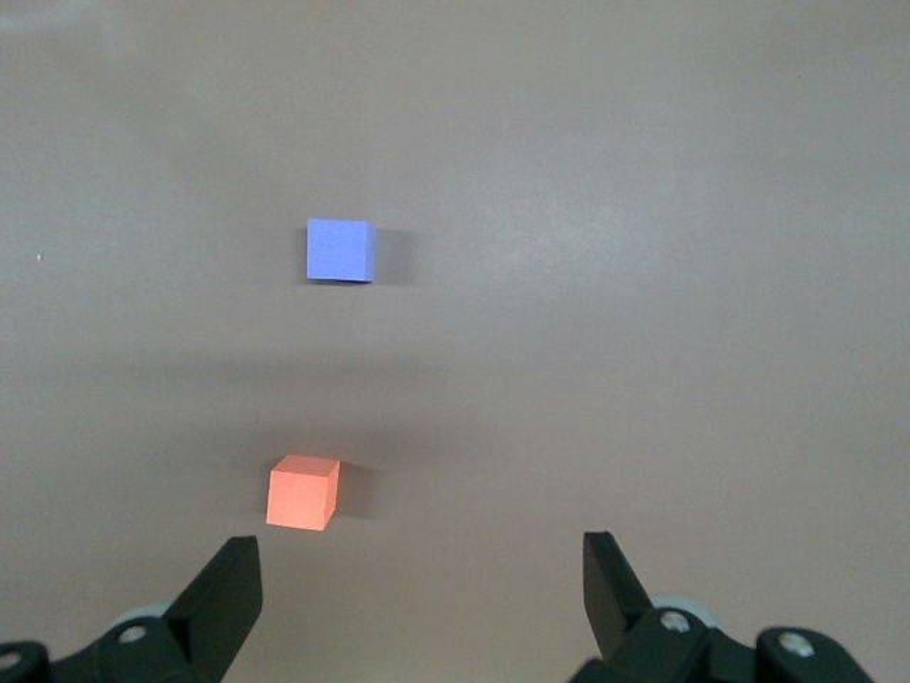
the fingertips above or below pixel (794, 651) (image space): Above.
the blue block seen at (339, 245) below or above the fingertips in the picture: Above.
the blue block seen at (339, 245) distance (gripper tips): 43.1 cm.
